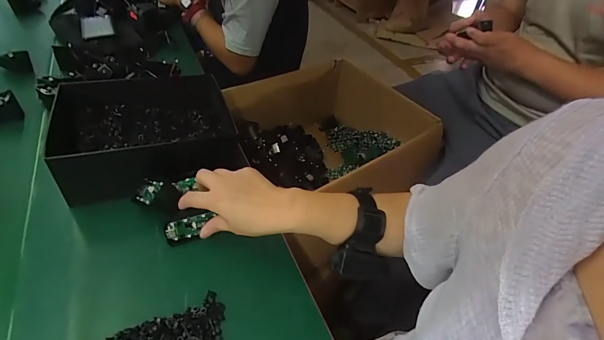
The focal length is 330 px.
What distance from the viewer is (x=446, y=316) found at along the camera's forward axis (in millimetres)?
211

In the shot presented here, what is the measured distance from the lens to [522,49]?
0.62 m

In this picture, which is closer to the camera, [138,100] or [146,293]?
[146,293]

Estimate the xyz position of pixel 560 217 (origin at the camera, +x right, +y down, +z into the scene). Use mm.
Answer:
(132, 24, 167)

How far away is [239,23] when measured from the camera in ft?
2.47

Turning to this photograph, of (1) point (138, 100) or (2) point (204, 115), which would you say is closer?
(1) point (138, 100)

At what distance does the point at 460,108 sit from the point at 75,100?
2.825 ft

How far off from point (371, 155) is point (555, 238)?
0.77 meters

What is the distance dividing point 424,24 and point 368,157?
1.80 meters

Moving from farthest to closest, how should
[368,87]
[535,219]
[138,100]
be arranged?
[368,87]
[138,100]
[535,219]

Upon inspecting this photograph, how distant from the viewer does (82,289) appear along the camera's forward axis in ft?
1.21

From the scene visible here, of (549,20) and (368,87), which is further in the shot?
(368,87)

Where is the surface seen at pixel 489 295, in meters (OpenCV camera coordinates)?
(0.106, 0.071, 0.186)

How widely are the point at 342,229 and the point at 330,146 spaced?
2.300 ft

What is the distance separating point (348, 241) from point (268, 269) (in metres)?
0.11

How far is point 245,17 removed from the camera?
0.74m

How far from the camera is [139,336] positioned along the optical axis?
32.3 centimetres

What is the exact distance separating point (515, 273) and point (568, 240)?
3.0cm

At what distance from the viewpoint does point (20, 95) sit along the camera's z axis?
0.61m

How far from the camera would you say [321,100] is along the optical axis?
104.3cm

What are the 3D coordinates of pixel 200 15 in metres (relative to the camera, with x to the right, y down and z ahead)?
(-0.244, -0.371, 0.790)

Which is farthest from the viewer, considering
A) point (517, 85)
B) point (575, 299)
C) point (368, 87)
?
point (368, 87)

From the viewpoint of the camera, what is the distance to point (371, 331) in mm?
967
